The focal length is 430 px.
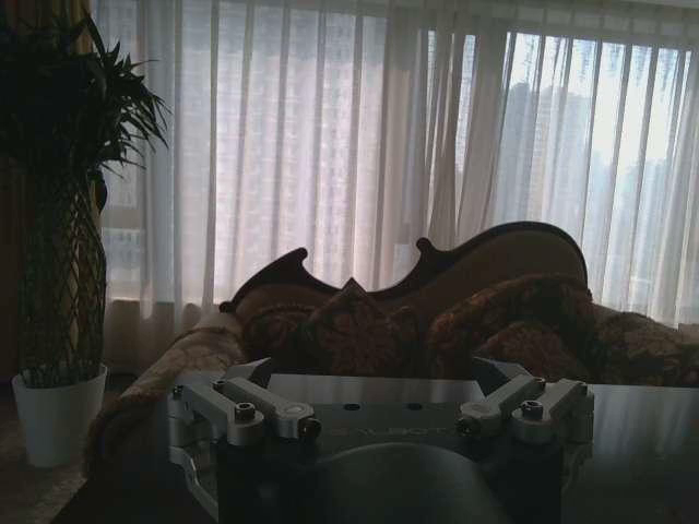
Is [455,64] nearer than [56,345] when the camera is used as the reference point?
No

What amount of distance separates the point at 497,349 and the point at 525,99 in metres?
1.704

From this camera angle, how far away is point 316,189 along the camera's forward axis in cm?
250.7

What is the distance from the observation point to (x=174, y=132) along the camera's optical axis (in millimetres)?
2404

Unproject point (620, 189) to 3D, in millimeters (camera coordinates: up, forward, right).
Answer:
(482, 2676, 1687)

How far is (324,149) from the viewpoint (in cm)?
248.3

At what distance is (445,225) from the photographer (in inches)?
101.23

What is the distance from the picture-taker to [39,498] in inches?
60.45

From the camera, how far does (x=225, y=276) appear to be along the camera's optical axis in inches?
99.25

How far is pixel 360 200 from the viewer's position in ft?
8.322

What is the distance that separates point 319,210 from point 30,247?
1394mm

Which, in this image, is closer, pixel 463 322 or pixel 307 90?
pixel 463 322

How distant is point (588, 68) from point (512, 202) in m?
0.917

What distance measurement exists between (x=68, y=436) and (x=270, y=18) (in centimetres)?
225.5

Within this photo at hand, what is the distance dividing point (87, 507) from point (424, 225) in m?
2.353

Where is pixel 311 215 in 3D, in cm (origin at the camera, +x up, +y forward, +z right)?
(29.8, 252.4, -22.9)

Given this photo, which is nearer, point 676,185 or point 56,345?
point 56,345

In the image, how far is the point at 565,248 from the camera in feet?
6.533

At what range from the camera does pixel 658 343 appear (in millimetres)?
1472

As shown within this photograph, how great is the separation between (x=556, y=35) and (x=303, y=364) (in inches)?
95.13

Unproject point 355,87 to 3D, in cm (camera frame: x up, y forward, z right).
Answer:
(101.7, 244.7, 2.5)
